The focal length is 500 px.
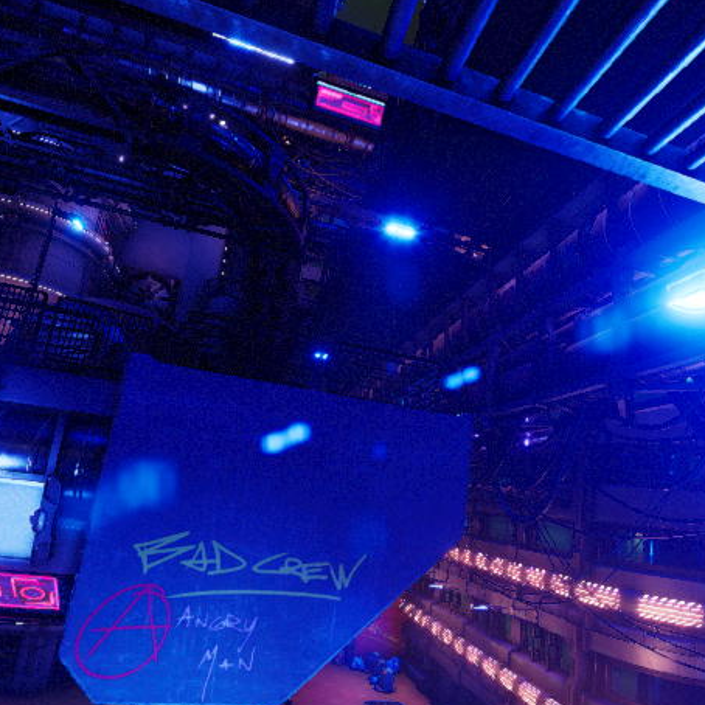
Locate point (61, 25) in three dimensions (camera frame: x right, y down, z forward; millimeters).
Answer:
(-22625, -25328, 43872)

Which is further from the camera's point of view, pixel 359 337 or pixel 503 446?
pixel 359 337

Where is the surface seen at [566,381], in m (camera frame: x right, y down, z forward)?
(4.77, 0.67, 10.71)

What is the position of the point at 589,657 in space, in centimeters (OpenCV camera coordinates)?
(901, 1159, 1714)

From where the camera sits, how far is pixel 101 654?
334 inches

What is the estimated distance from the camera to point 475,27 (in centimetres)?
127

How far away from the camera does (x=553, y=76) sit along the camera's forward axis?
9178 mm

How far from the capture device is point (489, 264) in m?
14.9

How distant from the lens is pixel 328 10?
131cm

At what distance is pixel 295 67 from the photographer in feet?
196

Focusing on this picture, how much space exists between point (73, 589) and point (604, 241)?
12174 mm

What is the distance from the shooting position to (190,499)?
9.46 metres

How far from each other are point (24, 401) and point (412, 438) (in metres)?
7.44

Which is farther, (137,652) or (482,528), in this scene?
(482,528)

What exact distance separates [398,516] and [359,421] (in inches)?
85.6

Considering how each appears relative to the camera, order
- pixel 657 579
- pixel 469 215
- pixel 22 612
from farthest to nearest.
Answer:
1. pixel 657 579
2. pixel 469 215
3. pixel 22 612

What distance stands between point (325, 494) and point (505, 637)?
19.1m

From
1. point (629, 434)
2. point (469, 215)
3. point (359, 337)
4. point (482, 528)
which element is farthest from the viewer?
point (482, 528)

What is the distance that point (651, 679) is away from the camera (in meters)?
15.4

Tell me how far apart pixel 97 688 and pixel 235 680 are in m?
2.29

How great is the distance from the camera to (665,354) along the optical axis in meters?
7.66

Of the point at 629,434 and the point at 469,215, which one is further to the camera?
the point at 629,434

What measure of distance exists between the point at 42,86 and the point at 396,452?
15.3 meters
